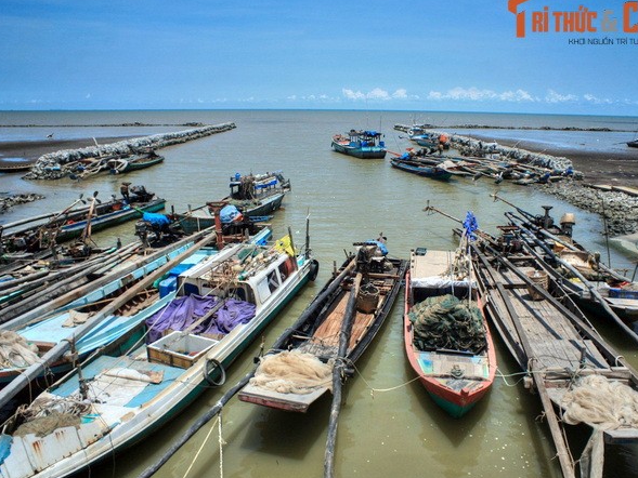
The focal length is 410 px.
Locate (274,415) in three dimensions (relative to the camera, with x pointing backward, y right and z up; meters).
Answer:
(-10.44, -1.13, -4.51)

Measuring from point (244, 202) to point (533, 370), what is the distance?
68.7 ft

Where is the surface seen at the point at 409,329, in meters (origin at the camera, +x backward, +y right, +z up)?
(-12.23, 2.72, -2.70)

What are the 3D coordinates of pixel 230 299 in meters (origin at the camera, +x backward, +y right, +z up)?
(-13.43, -2.87, -1.96)

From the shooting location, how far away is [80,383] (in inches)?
348

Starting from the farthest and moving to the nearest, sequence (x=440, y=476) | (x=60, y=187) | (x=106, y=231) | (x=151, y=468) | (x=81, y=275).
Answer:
(x=60, y=187) → (x=106, y=231) → (x=81, y=275) → (x=440, y=476) → (x=151, y=468)

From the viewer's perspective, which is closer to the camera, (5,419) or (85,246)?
(5,419)

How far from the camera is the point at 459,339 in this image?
1124 centimetres

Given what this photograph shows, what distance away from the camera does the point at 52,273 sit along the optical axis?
608 inches

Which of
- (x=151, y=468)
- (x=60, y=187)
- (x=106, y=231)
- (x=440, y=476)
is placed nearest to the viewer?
(x=151, y=468)

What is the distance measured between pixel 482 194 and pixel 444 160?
12.4m

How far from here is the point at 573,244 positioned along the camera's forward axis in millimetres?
19725

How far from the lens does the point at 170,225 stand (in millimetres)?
21591

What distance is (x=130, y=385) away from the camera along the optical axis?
9.82m

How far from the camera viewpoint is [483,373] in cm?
1018

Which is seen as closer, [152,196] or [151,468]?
[151,468]

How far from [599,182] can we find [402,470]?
45.8 metres

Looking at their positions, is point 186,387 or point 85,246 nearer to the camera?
point 186,387

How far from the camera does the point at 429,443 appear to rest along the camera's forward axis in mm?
9651

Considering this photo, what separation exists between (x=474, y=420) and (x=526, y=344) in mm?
2570

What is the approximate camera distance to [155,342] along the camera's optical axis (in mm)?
11059

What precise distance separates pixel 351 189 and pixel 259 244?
22.8 meters

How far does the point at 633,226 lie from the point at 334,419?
27.6m
